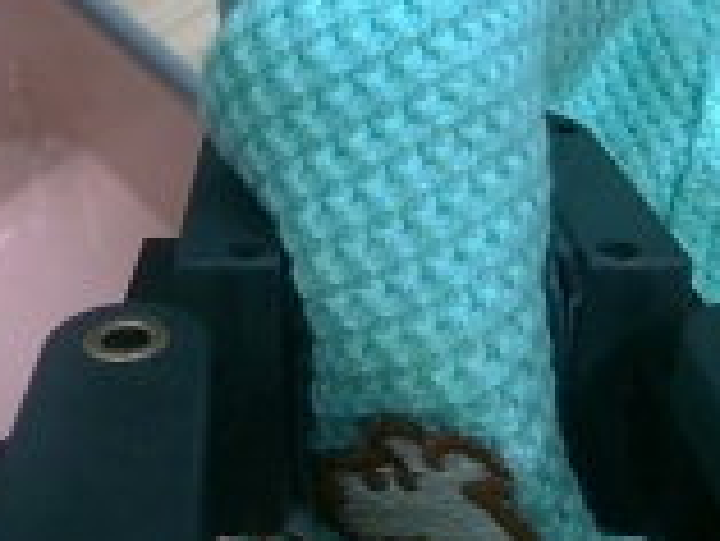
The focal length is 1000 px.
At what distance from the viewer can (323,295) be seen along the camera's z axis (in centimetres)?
8.3

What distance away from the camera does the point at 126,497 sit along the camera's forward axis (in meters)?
0.062

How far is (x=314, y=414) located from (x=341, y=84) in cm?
2.9

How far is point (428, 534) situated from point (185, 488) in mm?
32

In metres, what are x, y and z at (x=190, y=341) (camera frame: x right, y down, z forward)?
(-0.013, 0.005, 0.077)

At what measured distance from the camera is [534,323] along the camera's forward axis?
0.085m

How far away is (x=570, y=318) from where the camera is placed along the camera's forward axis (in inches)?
3.39

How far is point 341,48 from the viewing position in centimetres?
7.8

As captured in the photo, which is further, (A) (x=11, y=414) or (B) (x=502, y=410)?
(A) (x=11, y=414)

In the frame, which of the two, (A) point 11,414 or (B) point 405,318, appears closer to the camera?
(B) point 405,318

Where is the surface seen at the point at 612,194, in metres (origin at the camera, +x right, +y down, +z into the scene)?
(0.024, -0.007, 0.094)

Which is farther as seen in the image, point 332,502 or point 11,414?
point 11,414

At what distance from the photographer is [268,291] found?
8.2cm

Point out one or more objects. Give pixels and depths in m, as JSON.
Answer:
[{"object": "green cloth", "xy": [474, 43], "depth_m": 0.079}]

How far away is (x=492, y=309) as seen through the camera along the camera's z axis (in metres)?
0.082

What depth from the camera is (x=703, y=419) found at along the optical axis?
74mm
